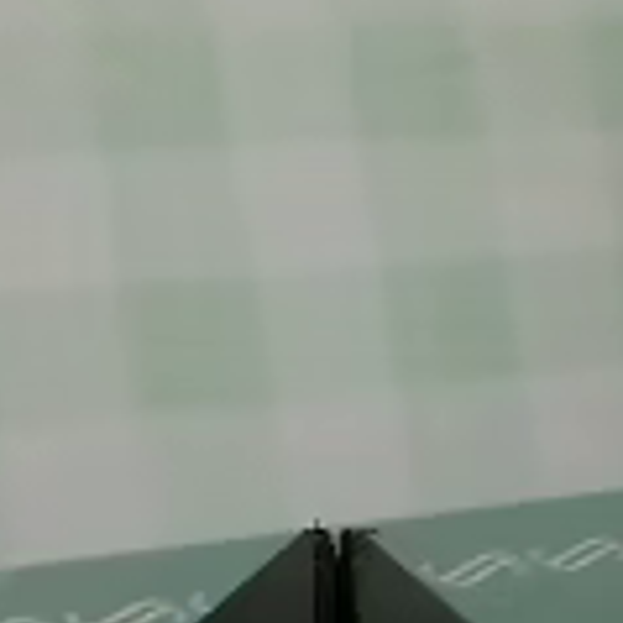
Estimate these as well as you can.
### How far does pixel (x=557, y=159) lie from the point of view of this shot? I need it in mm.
around 395 millimeters

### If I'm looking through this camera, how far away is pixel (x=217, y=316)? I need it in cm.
around 36.7 centimeters

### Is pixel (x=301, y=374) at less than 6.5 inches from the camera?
no

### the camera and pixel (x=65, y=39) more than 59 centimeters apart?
no

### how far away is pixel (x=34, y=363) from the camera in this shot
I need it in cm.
around 35.4 centimeters

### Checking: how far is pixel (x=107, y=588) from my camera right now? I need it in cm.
around 35.1 centimeters

